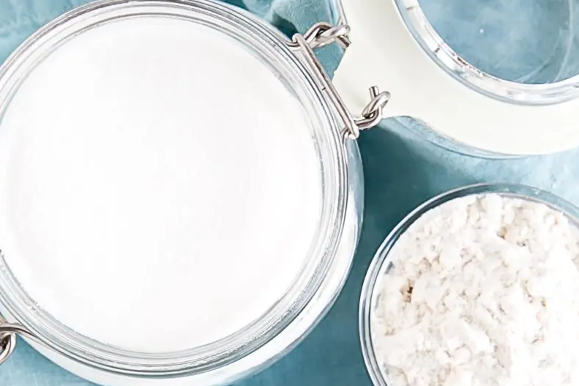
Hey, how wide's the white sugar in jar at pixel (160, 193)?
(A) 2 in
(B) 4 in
B
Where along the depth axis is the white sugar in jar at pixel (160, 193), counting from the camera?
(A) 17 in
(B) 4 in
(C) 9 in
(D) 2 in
A
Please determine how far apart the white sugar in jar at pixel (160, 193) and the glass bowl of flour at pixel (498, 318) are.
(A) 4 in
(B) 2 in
A
